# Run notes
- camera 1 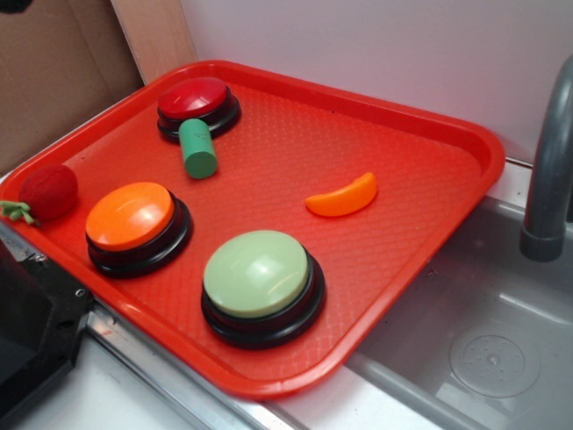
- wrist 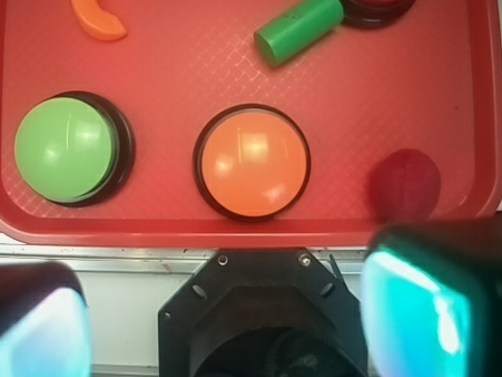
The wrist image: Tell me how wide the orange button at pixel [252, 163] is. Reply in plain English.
Side to side, the width of the orange button at pixel [252, 163] is about 8.1 cm.
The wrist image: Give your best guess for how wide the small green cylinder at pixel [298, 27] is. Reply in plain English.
The real-world width of the small green cylinder at pixel [298, 27] is close to 3.0 cm.
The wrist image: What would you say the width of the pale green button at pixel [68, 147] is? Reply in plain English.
The span of the pale green button at pixel [68, 147] from edge to edge is 7.0 cm.
